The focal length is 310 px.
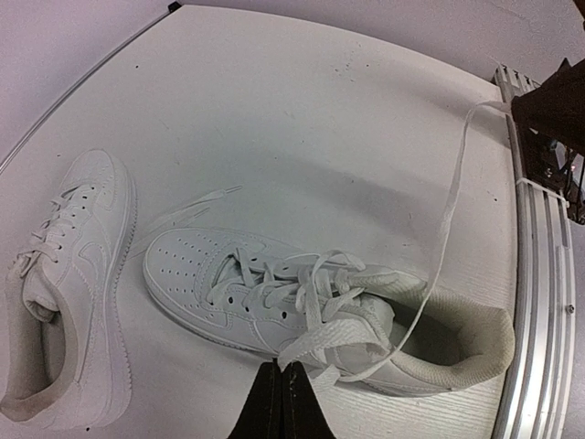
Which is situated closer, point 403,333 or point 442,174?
point 403,333

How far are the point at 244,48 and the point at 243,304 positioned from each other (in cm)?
44.4

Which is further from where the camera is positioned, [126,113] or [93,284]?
[126,113]

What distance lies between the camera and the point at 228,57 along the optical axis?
0.462 m

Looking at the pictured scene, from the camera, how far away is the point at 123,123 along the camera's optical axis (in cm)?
38.3

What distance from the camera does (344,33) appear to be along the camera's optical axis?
516 millimetres

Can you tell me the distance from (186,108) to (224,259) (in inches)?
10.59

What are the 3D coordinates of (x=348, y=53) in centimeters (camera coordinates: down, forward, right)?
(-27.4, 47.6, 10.9)

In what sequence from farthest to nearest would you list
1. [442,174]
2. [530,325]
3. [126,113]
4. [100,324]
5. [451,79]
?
[451,79], [126,113], [442,174], [530,325], [100,324]

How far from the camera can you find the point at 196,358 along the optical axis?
0.241m

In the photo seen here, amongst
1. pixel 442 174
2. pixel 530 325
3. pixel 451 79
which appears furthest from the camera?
pixel 451 79

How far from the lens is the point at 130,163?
0.347 m

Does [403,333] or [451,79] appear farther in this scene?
[451,79]

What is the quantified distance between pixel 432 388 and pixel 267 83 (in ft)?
1.364

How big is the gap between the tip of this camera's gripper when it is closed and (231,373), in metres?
0.171

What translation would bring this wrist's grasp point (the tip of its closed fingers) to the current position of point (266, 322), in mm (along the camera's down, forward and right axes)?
(16, 93, -12)

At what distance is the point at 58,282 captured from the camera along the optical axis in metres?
0.167

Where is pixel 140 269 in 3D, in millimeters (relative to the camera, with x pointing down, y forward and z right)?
(54, 280, -142)

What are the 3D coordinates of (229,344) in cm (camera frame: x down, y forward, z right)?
(10.5, 23.5, -4.5)

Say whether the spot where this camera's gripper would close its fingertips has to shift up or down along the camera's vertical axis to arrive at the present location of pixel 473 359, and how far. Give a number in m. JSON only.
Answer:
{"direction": "down", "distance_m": 0.039}

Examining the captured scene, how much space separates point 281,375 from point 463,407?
249mm

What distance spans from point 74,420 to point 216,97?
403 mm

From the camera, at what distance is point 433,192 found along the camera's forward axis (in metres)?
0.335

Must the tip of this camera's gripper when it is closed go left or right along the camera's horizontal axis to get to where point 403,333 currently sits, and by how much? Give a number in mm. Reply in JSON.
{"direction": "right", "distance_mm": 93}

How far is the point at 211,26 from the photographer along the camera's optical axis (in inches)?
20.64

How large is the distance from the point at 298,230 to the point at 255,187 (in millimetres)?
68

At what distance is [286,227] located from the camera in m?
0.308
